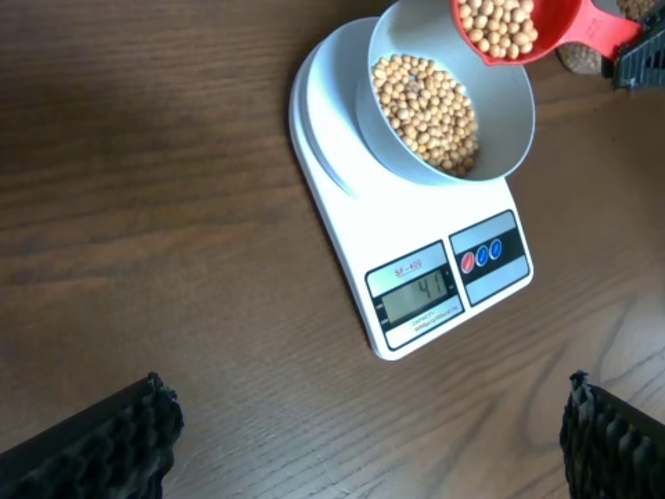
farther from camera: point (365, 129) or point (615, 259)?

point (615, 259)

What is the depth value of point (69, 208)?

25.9 cm

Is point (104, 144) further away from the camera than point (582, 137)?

no

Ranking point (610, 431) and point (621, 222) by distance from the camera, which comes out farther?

point (621, 222)

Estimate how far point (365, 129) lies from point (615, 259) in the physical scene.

30.0 cm

